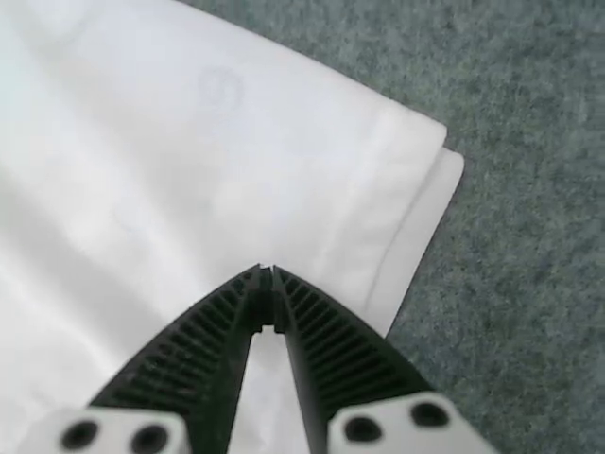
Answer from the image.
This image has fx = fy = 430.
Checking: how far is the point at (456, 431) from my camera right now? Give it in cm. 7 centimeters
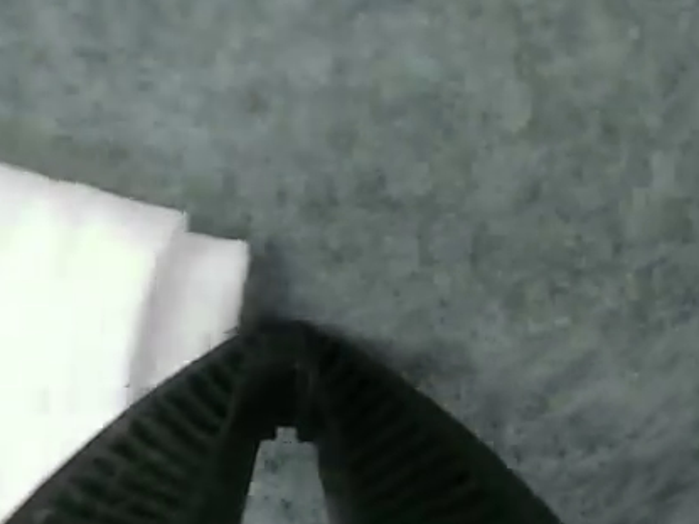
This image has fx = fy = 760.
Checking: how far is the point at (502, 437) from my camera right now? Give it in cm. 12 centimeters
